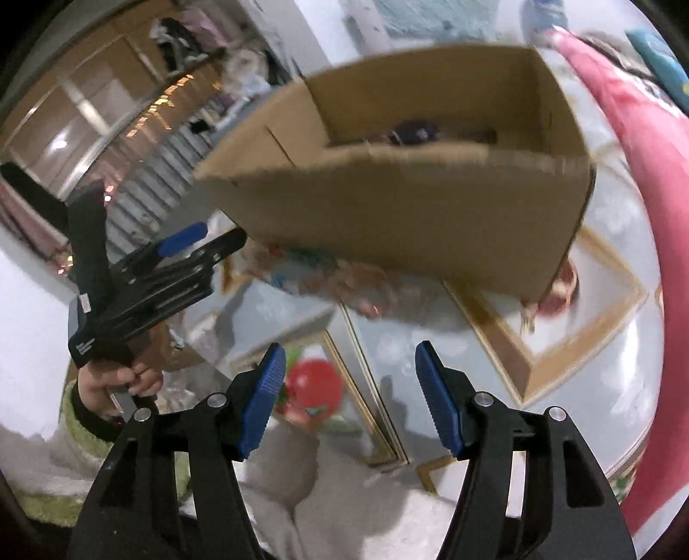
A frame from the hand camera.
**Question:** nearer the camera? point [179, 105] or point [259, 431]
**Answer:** point [259, 431]

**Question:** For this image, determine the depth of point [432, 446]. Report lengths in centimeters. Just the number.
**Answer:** 14.3

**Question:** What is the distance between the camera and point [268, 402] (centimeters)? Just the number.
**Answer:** 9.2

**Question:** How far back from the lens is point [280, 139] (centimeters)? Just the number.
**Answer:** 27.7

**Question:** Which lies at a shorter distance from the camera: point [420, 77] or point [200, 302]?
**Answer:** point [420, 77]

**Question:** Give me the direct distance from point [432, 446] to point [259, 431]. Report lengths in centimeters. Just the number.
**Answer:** 12.0

